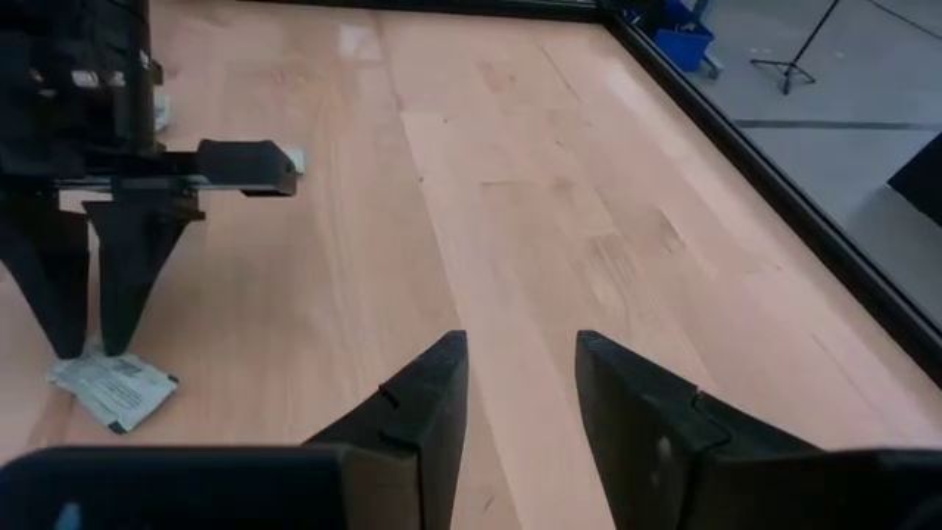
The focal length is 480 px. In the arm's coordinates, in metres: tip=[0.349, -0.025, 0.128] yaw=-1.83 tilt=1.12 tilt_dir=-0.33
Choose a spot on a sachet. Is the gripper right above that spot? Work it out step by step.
Sachet: pixel (112, 386)
Where the gripper would land: (452, 519)
Gap right in the image ~ -0.162 m
Gap up in the image ~ 0.047 m
Image right, in the arm's axes = (cos(yaw), sin(yaw)) = (cos(-1.83), sin(-1.83)) = (-0.256, -0.967)
Image up, in the arm's axes = (-sin(yaw), cos(yaw)) = (0.967, -0.256)
Move = gap right * image right + gap up * image up = -0.162 * (-0.256, -0.967) + 0.047 * (0.967, -0.256) = (0.087, 0.145) m
Goal = tip + move = (0.349, -0.025) + (0.087, 0.145) = (0.436, 0.120) m
Distance to move = sqrt(0.087**2 + 0.145**2) = 0.169 m
Lined up (within 0.02 m)? 0.169 >= 0.02, so no
